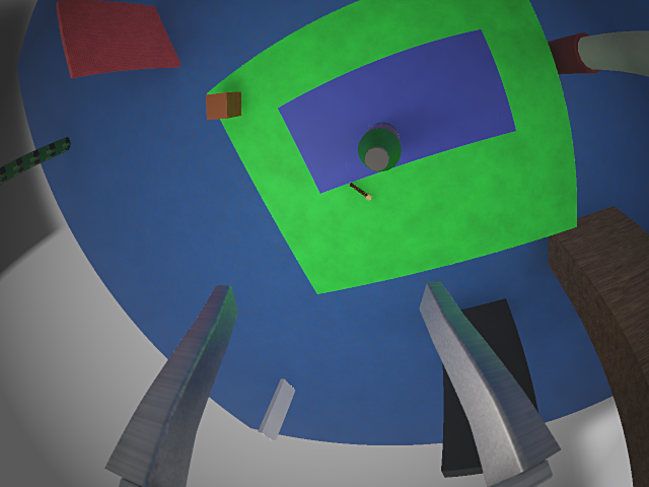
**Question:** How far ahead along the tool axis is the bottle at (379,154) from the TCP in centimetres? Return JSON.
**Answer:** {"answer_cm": 24.2}

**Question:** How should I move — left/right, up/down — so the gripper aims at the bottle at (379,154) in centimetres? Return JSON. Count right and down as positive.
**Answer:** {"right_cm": 7.2, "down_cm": -1.3}

